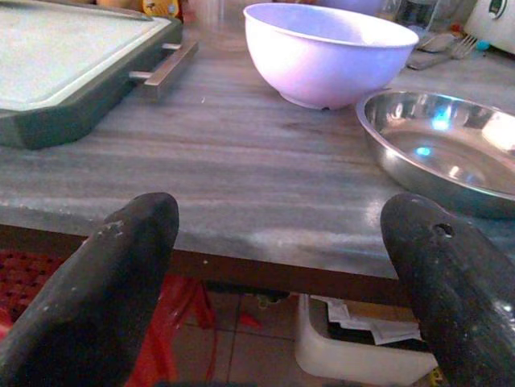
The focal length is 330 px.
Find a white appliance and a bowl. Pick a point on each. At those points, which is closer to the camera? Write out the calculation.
White appliance: at (491, 23), depth ≈ 52.8 cm
Bowl: at (324, 56), depth ≈ 22.0 cm
Compare the depths: 22.0 < 52.8
Closer: bowl
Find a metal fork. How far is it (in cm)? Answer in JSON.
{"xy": [460, 50], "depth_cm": 49.5}
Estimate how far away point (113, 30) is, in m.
0.34
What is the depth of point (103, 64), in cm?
24.8
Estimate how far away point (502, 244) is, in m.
0.17
